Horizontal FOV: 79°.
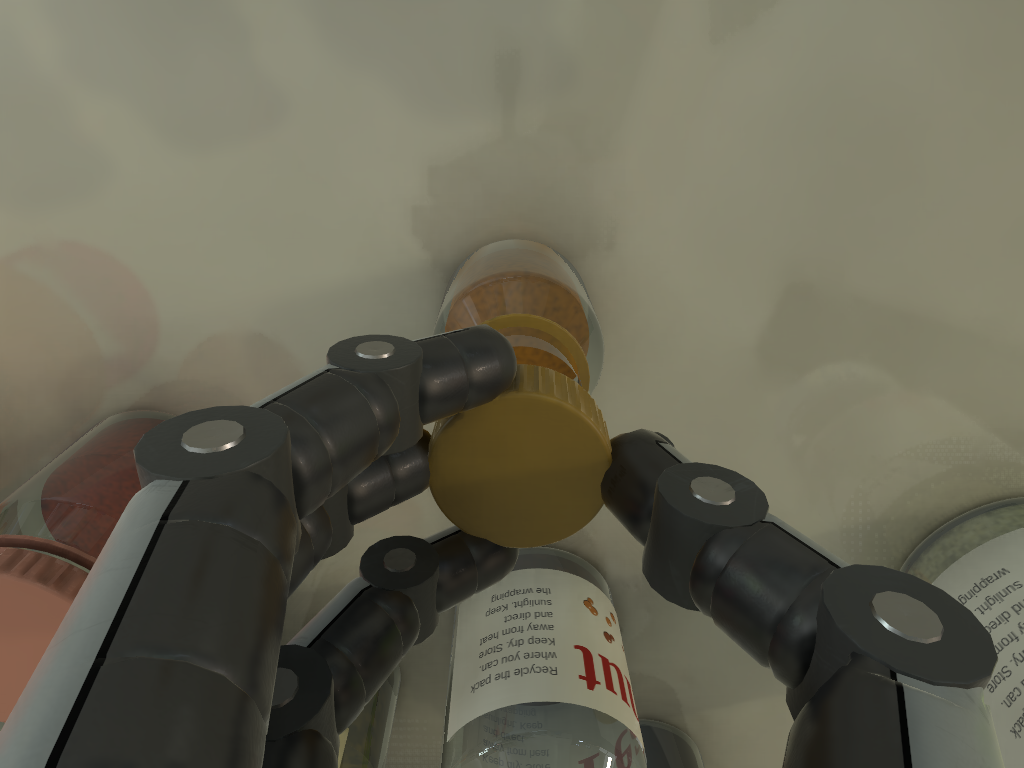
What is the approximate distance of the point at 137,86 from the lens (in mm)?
191

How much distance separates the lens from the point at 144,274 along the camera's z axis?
0.217 m

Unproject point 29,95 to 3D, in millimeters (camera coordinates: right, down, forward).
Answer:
(-150, -90, 192)

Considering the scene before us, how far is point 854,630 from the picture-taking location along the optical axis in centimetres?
8.2

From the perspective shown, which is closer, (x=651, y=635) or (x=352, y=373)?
(x=352, y=373)

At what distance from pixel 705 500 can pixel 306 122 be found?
0.553 ft

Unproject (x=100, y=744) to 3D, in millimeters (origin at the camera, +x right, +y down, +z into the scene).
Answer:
(-27, 24, 40)

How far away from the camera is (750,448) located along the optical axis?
0.821 ft

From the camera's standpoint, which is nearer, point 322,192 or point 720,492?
point 720,492

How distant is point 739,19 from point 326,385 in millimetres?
172

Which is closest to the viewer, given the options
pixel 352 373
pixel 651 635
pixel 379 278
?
pixel 352 373

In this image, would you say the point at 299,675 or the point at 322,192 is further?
the point at 322,192

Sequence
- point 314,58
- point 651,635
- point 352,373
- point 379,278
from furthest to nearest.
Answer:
point 651,635 → point 379,278 → point 314,58 → point 352,373

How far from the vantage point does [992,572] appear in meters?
0.236

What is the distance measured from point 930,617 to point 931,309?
0.592 feet

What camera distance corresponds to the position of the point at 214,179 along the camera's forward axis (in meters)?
0.203

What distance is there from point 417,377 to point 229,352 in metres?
0.155

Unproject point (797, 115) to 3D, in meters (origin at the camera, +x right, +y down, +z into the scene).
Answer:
(0.091, -0.085, 0.196)

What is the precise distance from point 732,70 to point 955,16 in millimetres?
66

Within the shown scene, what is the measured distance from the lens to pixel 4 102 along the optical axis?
0.193 metres

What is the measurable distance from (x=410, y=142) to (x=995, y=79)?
0.184 meters

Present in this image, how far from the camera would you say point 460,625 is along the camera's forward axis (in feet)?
0.819

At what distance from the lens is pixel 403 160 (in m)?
0.201
